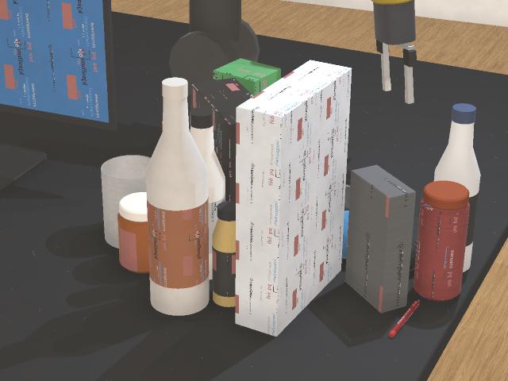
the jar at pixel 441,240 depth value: 4.5 ft
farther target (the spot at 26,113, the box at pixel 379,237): the spot at 26,113
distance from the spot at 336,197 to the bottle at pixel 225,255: 0.5 ft
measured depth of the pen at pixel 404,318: 4.5 ft
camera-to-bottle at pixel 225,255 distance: 4.5 ft
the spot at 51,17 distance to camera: 5.2 ft
